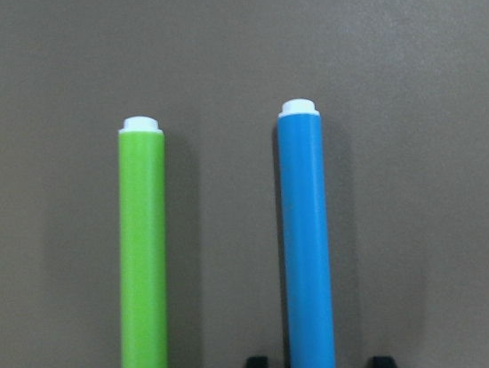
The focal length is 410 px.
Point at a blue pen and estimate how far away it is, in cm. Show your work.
Position in the image: (307, 265)
Edges: (284, 235), (326, 232)
Apparent span = √((326 - 284)² + (235 - 232)²) = 42 px
Physical span ≈ 1.5 cm
Distance from the camera = focal length · physical span / apparent span = 410 · 1.5 / 42 = 14.6 cm
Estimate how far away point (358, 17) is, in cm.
16.2
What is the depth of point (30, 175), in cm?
15.7
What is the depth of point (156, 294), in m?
0.141
